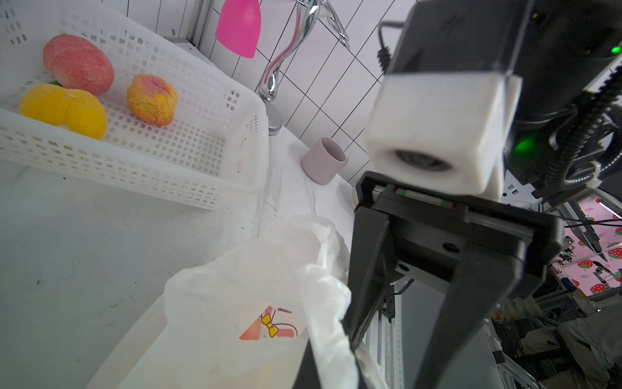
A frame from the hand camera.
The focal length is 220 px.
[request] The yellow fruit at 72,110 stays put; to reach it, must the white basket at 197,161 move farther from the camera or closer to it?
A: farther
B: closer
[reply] B
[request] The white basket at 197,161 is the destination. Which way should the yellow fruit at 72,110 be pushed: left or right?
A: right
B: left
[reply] A
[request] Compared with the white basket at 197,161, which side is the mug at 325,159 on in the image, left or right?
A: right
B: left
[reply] A
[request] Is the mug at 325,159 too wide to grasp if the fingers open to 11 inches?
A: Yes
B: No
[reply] B
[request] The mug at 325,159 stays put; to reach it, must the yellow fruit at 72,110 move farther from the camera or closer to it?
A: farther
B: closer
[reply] A
